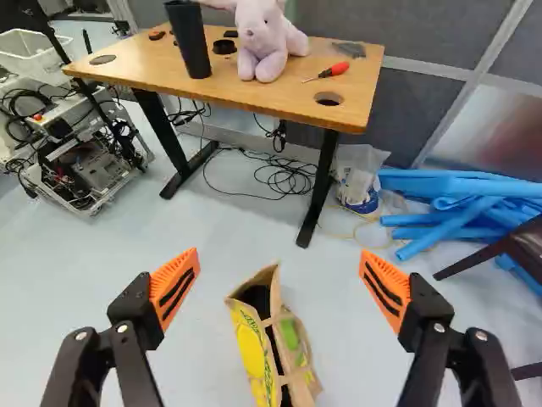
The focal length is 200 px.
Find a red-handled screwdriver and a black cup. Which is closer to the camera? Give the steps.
Red-handled screwdriver: at (332, 69), depth: about 61.9 cm
Black cup: at (188, 41), depth: about 47.8 cm
Comparison: 47.8 < 61.9
Answer: black cup
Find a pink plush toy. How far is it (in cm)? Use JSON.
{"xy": [260, 38], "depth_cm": 52.4}
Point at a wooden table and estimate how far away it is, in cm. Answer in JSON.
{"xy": [145, 69], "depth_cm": 60.2}
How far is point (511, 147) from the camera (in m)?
0.897
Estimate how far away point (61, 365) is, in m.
0.086
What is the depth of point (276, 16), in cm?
52.7
